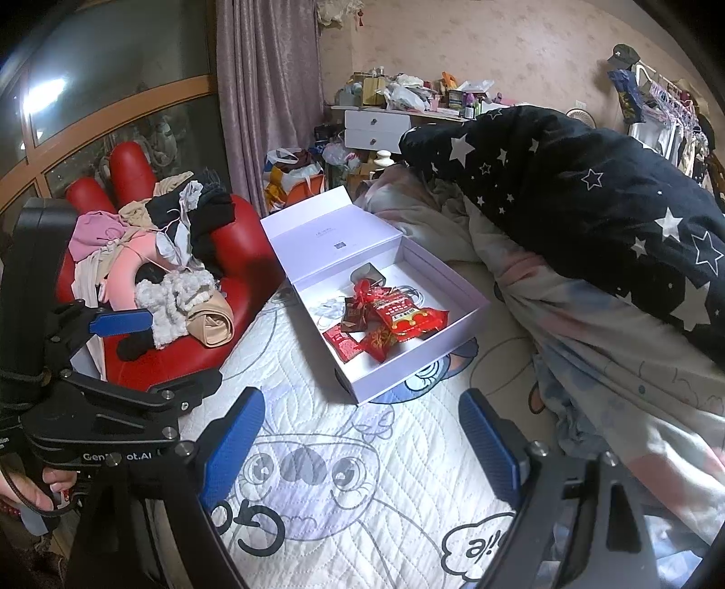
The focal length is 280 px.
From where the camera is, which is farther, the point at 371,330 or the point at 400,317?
the point at 371,330

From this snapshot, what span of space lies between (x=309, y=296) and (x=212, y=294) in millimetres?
387

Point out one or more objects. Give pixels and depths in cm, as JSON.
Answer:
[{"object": "white dresser", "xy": [375, 124], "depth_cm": 135.3}, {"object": "red chair", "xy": [172, 364], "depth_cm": 60.2}]

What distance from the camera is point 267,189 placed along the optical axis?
132.4 cm

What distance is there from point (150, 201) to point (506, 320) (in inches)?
43.15

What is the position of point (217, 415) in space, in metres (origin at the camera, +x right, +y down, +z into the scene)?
(-0.203, 0.144, 0.339)

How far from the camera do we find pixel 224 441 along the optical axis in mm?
77

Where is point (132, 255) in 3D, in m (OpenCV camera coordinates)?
(-0.696, -0.178, 0.627)

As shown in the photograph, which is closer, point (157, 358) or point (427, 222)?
point (427, 222)

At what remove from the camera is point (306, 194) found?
135.5 cm

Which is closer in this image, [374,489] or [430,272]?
[374,489]

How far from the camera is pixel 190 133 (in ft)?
3.487

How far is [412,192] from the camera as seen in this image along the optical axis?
55.2 cm

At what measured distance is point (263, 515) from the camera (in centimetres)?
25.1

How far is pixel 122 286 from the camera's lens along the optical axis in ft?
1.952

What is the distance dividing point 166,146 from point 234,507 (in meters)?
1.533

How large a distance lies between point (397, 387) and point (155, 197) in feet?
3.263

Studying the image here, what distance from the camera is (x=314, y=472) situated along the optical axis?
29.2 cm
